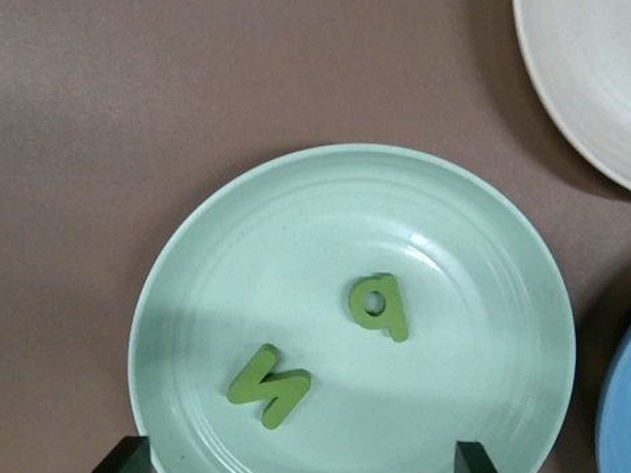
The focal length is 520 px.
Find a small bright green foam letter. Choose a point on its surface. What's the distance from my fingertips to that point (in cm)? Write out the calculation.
Where the fingertips would meet: at (303, 465), depth ≈ 16.4 cm
Small bright green foam letter: at (256, 383), depth ≈ 24.0 cm
Forward = object depth - fingertip depth = 24.0 - 16.4 = 7.6 cm
Right of the fingertips ≈ -2.7 cm
Down from the fingertips ≈ -0.9 cm
Straight-line distance = √(forward² + right² + down²) = √(7.6² + (-2.7)² + (-0.9)²) = 8.1 cm
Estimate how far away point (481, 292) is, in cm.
24.5
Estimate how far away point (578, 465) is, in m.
0.274
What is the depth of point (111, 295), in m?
0.240
